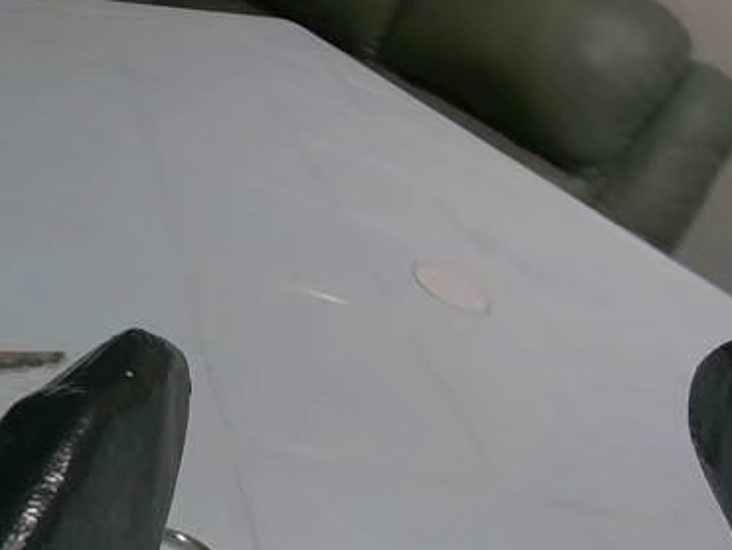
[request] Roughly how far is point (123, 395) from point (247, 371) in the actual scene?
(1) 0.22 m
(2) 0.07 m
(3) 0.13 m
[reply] 1
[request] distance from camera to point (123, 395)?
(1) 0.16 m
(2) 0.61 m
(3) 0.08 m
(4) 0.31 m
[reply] 3
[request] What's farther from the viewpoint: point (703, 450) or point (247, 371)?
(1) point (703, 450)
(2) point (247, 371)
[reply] 2
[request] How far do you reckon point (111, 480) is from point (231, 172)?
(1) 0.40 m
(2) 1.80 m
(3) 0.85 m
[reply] 1
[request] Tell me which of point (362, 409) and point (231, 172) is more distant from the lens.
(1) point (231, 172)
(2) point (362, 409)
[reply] 1
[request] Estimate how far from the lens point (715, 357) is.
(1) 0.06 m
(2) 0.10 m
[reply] 2
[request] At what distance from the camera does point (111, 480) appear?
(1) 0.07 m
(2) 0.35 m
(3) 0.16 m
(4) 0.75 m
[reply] 1
